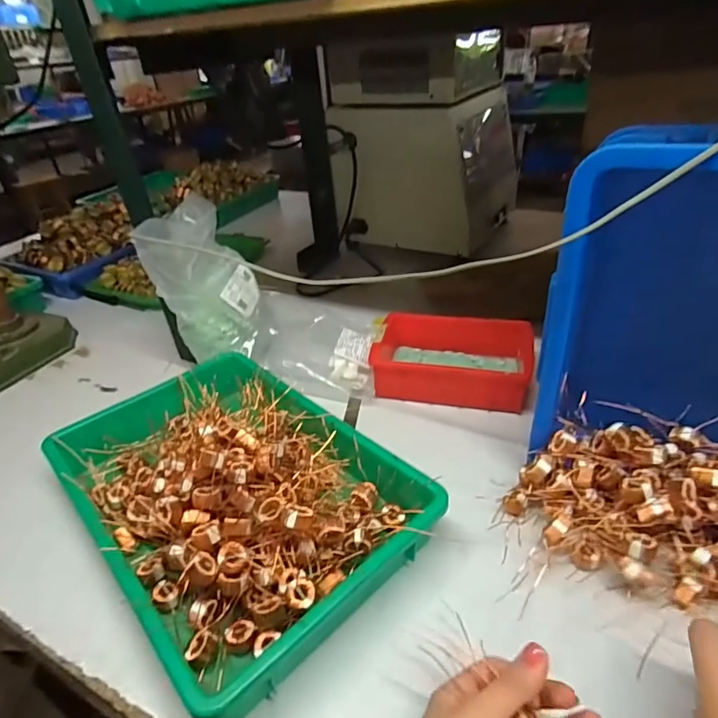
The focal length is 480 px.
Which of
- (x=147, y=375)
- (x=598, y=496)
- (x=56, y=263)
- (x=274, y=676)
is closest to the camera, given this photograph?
(x=274, y=676)

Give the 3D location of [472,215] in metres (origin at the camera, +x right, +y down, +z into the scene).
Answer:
(0.215, -0.271, 0.909)

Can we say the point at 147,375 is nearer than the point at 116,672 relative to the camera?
No

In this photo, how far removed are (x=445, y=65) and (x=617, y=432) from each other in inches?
25.96

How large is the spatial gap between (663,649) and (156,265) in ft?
2.066

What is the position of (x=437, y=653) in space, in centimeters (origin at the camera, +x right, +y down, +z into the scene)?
(5.6, 20.8, 34.1)

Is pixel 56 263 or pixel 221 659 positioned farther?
pixel 56 263

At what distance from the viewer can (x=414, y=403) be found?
0.625 meters

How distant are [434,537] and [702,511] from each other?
0.225m

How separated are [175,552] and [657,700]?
37.2 cm

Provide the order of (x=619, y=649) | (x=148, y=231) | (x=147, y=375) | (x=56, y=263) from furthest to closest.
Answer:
(x=56, y=263), (x=147, y=375), (x=148, y=231), (x=619, y=649)

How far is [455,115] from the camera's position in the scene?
2.699ft

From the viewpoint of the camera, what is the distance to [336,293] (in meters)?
0.944

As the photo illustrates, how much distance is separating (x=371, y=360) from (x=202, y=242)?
0.306 m

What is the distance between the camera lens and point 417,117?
84.8 cm

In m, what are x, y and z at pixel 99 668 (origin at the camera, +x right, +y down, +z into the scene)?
(-0.204, 0.243, 0.378)

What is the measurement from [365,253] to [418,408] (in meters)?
0.522

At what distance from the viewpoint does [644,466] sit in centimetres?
41.0

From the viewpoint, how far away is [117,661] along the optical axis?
1.251 feet

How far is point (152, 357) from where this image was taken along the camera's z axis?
74.8 cm

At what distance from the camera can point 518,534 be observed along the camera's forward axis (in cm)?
44.6

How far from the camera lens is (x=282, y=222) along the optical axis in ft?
4.387

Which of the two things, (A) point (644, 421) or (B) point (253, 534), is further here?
(A) point (644, 421)
